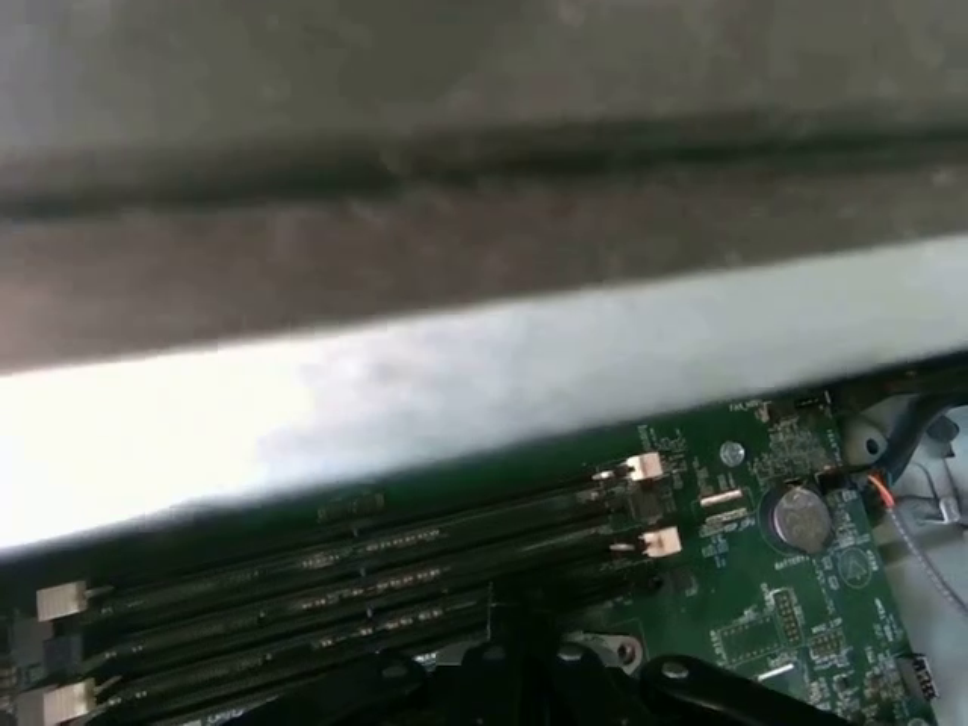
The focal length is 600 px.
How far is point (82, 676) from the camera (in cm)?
12.5
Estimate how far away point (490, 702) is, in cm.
8.9
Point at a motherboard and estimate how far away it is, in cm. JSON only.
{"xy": [704, 536], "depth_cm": 18.2}
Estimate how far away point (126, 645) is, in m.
0.139
